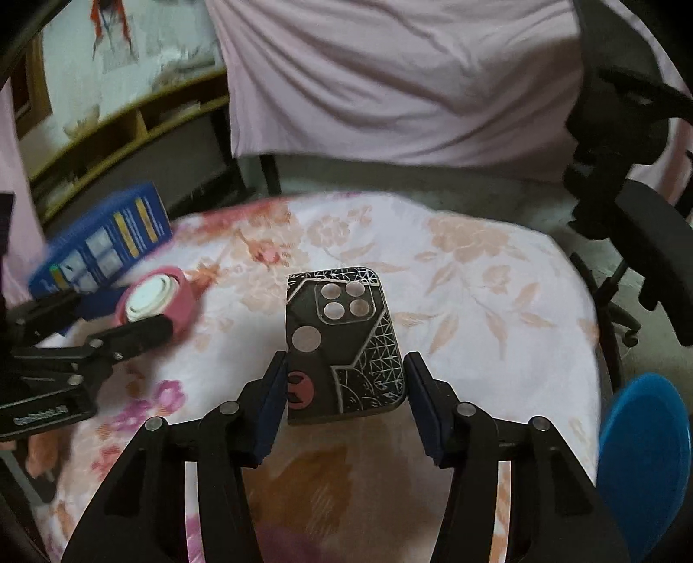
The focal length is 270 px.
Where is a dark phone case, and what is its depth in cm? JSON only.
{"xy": [352, 374], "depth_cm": 10.5}
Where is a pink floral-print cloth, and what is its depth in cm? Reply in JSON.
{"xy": [494, 307], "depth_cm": 14.2}
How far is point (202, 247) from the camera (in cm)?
22.2
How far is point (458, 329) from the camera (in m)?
0.139
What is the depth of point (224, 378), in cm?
13.5
